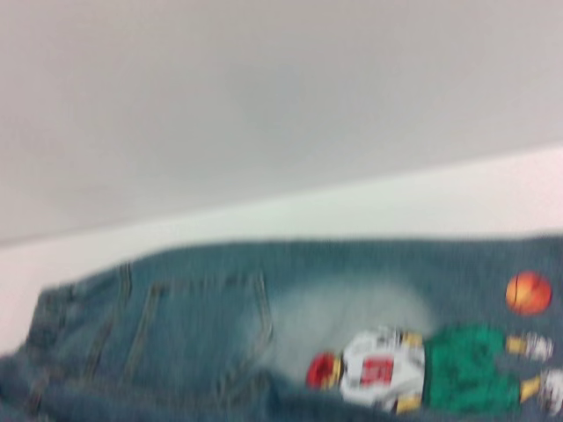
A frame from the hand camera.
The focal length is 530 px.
The point at (443,339) has a depth from the camera of 35.7 centimetres.
From the point at (208,343) to the point at (415,220) it is 19.9 centimetres.
The camera depth at the point at (442,360) is 34.7 centimetres.
The point at (235,389) lies at roughly 39.0 centimetres from the camera.
The distance between the camera and the point at (415,220) comes out to 44.6 centimetres.
The picture puts the point at (208,343) at a depth of 43.9 centimetres.
The depth of the point at (8,84) is 47.5 centimetres.
